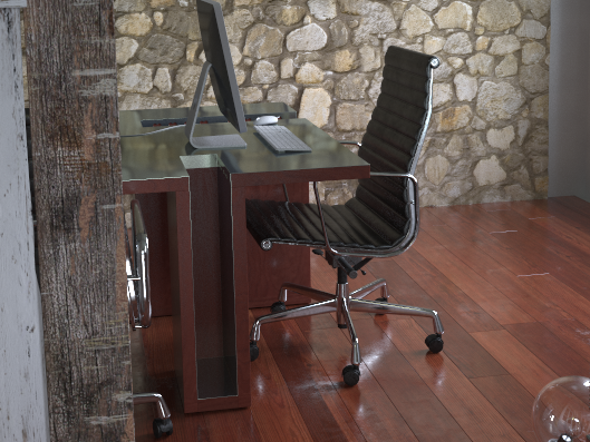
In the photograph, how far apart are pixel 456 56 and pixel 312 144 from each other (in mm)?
2113

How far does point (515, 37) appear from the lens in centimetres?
518

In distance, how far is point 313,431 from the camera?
116 inches

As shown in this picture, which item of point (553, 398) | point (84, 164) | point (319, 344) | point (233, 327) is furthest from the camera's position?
point (319, 344)

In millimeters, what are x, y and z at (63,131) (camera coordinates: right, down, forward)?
(-470, -180, 1978)

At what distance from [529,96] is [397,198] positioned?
2291mm

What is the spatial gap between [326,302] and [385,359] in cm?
27

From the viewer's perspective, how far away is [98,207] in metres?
2.03

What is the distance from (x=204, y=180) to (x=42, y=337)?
117cm

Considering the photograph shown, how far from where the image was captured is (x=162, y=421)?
288 centimetres

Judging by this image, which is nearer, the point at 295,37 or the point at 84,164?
the point at 84,164

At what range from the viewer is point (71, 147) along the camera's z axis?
199cm

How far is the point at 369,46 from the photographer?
502 cm

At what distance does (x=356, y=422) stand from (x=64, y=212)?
131 centimetres

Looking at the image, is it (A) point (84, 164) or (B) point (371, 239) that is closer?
(A) point (84, 164)

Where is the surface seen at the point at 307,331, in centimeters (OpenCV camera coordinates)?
(4, 40, 367)

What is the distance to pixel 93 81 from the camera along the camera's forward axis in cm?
196

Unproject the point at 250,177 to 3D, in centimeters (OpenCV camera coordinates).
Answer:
(-13, -13, 289)

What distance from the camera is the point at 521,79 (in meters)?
5.25

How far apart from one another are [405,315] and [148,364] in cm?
101

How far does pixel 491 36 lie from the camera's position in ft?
16.9

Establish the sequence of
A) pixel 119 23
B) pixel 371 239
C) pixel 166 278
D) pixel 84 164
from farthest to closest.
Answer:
pixel 119 23 > pixel 166 278 > pixel 371 239 > pixel 84 164

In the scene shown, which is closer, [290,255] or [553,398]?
[553,398]
